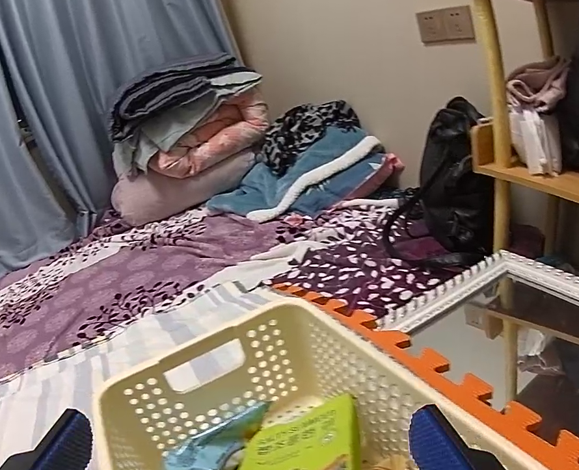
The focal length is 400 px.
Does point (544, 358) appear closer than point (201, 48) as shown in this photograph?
Yes

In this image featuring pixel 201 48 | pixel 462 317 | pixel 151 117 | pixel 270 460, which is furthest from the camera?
pixel 201 48

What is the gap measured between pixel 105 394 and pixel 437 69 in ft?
3.333

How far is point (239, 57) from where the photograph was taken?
5.743ft

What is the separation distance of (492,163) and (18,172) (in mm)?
1546

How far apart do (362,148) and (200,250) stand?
0.591 meters

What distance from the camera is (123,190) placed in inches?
55.40

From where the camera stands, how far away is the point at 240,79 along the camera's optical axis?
4.386ft

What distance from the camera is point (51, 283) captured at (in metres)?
1.115

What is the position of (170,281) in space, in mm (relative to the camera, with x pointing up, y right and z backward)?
(-109, -289, -943)

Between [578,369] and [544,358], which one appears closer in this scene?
[578,369]

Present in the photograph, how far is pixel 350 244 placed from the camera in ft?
3.042

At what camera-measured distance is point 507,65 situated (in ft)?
2.436

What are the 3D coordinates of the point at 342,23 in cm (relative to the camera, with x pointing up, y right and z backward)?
(68.8, 18.2, -115.7)

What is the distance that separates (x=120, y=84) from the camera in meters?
1.583

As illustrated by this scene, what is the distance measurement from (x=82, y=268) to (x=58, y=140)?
57.6 cm

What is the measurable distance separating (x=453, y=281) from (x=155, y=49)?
1.620 meters

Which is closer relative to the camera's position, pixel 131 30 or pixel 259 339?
pixel 259 339

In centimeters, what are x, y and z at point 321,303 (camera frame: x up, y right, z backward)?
(-9.7, 4.6, -56.6)

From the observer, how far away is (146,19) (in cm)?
152.6

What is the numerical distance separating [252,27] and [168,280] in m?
1.251

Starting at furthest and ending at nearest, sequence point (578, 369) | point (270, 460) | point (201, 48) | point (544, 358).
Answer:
point (201, 48) → point (544, 358) → point (578, 369) → point (270, 460)

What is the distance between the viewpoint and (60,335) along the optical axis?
79.5 centimetres
